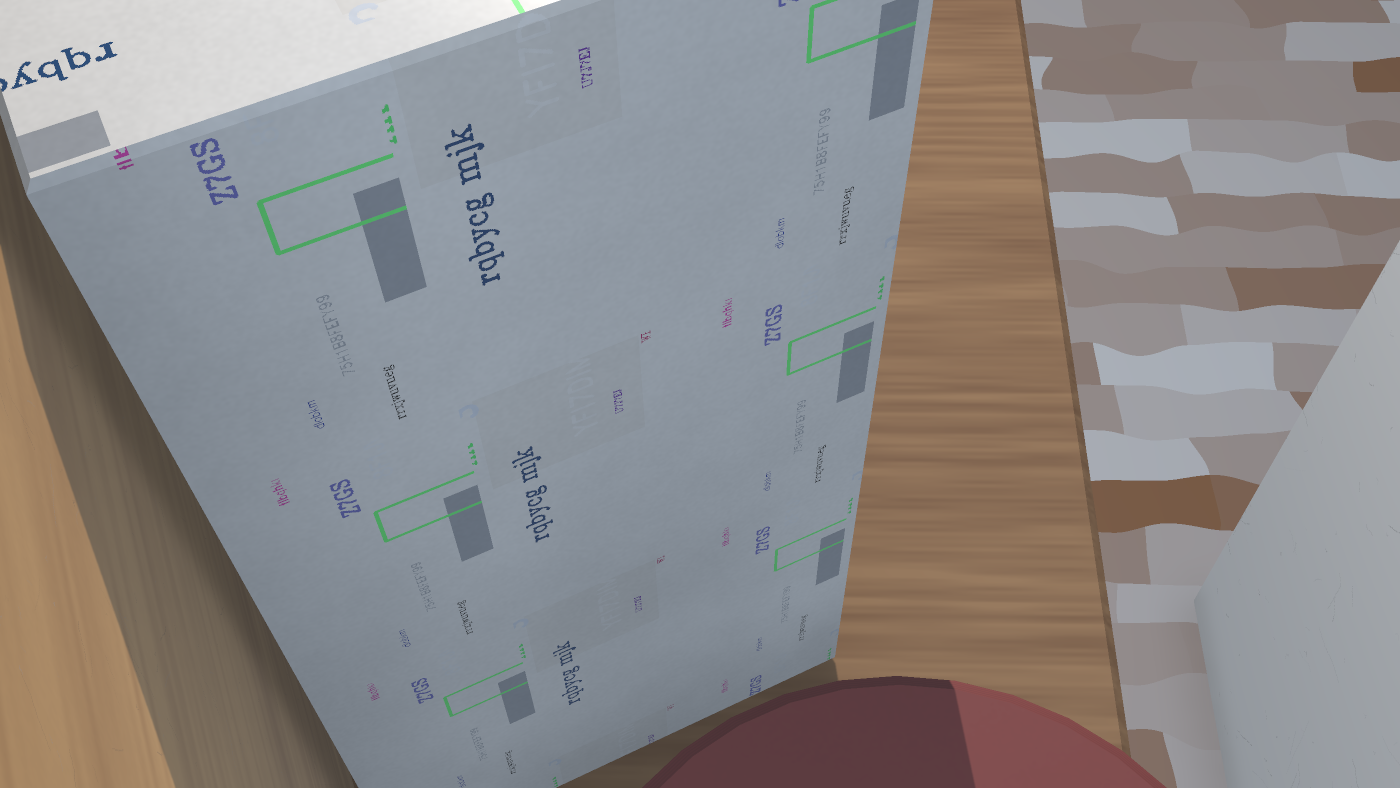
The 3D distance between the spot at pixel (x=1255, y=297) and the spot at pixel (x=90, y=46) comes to 1.278m.
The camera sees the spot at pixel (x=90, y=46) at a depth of 0.134m.
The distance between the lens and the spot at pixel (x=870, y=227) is 0.186m.
